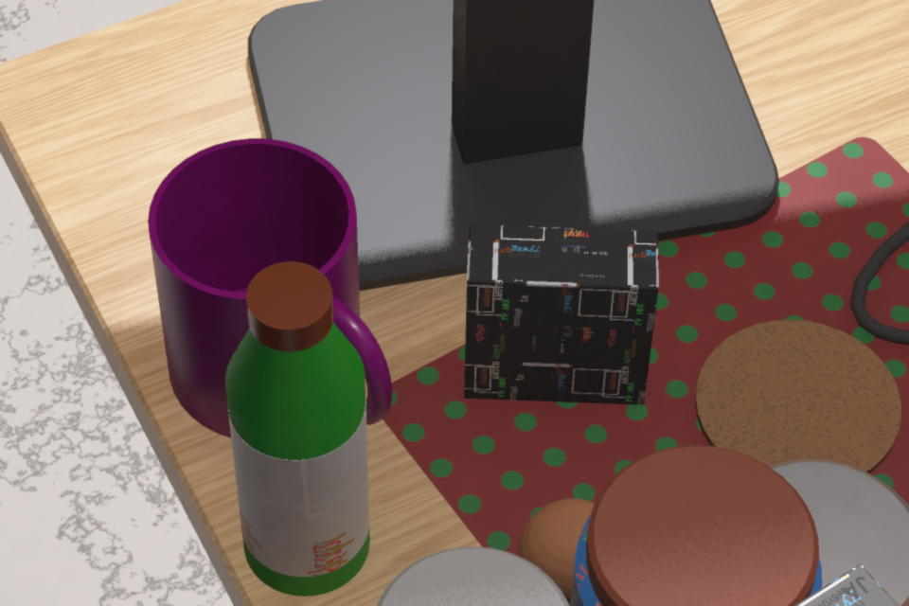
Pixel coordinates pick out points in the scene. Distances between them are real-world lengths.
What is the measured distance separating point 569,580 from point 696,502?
0.12 m

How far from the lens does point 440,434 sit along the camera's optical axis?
39.58 inches

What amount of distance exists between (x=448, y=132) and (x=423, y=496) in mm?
189

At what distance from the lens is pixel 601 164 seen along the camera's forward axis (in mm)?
1083

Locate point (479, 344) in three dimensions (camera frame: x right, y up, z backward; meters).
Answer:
(0.010, -0.017, -0.985)

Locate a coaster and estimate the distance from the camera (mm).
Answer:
(798, 396), 1014 mm

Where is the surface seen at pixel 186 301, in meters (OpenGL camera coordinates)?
(-0.104, 0.001, -0.940)

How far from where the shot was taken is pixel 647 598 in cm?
79.6

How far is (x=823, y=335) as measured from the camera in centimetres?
103.3

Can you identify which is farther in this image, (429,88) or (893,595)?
(429,88)

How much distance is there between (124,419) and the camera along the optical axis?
1784 millimetres

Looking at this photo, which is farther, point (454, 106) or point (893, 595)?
point (454, 106)

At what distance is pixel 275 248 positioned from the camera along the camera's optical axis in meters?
1.03

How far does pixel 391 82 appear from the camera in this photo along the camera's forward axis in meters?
1.11

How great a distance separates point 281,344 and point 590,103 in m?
0.31

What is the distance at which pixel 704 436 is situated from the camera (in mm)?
1005

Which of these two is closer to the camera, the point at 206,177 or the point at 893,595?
the point at 893,595

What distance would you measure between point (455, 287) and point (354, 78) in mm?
123

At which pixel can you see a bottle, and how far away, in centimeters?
[299, 436], 86.9 centimeters
